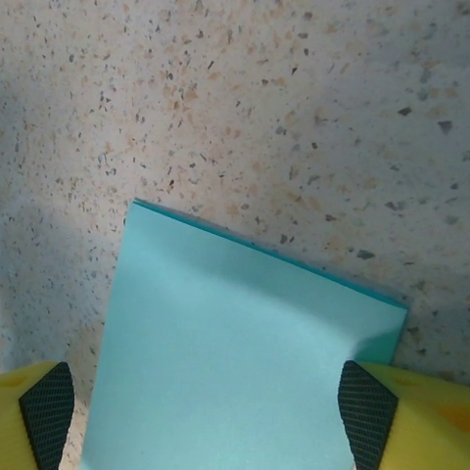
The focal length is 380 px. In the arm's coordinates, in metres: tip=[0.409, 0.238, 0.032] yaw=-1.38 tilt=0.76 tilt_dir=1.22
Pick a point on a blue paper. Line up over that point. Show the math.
Blue paper: pixel (229, 340)
Where the gripper would land: (258, 351)
Error right in the image ≈ -0.010 m
Error up in the image ≈ 0.001 m
Image right, in the arm's axes = (cos(yaw), sin(yaw)) = (cos(-1.38), sin(-1.38)) = (0.190, -0.982)
Image up, in the arm's axes = (-sin(yaw), cos(yaw)) = (0.982, 0.190)
Move = error right × image right + error up × image up = -0.010 × (0.190, -0.982) + 0.001 × (0.982, 0.190) = (-0.001, 0.010) m
Target = tip + move = (0.409, 0.238) + (-0.001, 0.010) = (0.408, 0.248) m
Distance to move = √((-0.001)² + 0.010²) = 0.010 m
Already lined up (within 0.02 m)? 0.010 < 0.02, so yes
